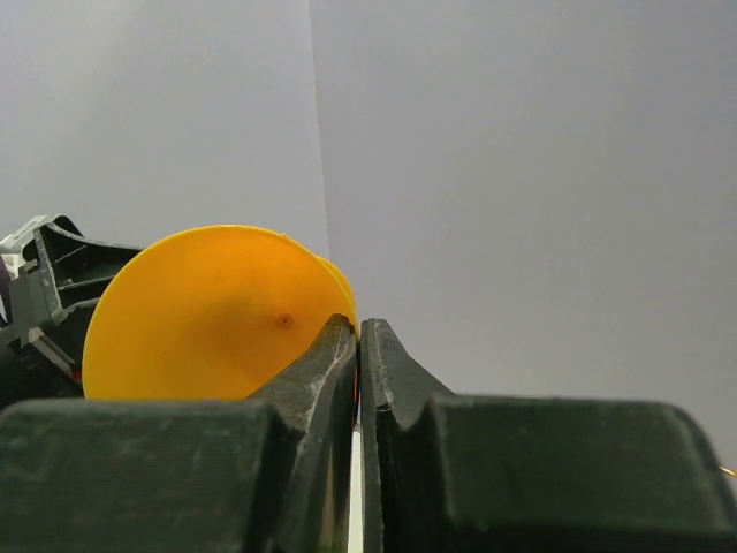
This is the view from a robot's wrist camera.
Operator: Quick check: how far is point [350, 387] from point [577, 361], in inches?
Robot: 26.0
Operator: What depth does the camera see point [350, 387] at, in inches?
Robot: 4.0
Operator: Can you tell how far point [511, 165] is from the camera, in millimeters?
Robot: 657
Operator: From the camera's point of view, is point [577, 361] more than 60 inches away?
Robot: Nope
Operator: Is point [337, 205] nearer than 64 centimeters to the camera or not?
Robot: Nope
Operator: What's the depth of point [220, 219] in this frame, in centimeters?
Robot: 74.4
